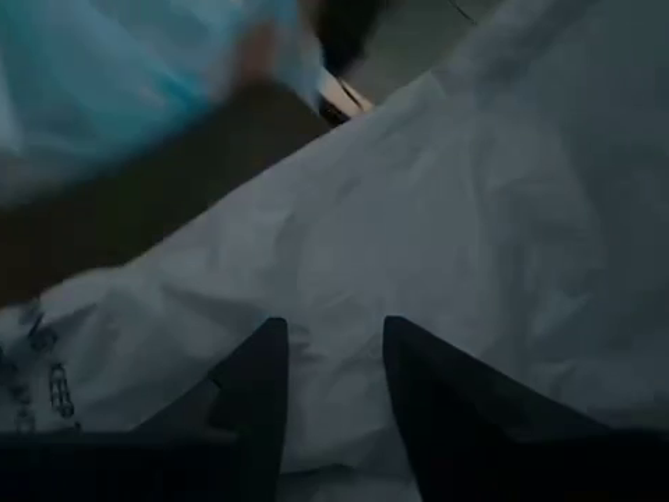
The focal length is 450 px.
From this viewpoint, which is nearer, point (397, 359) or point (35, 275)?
point (397, 359)

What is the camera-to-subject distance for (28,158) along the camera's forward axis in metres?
0.277

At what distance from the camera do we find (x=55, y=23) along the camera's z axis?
286 millimetres

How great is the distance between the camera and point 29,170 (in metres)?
0.281

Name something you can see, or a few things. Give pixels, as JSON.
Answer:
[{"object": "white bag", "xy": [480, 209]}]

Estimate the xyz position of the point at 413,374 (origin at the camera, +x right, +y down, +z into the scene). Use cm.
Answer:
(1.5, 2.3, 8.6)

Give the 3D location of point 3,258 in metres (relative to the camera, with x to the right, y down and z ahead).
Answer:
(-0.235, 0.005, 0.300)

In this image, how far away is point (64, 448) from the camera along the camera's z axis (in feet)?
0.109

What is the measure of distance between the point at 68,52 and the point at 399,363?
1.028 feet

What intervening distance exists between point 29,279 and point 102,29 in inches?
7.23

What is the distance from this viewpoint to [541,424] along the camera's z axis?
2.35 inches

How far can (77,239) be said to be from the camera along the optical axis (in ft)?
1.019

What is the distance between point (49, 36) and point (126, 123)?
70 mm

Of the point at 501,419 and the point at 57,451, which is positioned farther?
the point at 501,419

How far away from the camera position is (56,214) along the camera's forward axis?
31.5 cm

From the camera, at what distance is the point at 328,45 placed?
0.496 meters

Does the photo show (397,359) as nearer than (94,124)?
Yes

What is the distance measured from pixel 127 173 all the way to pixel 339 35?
288 millimetres
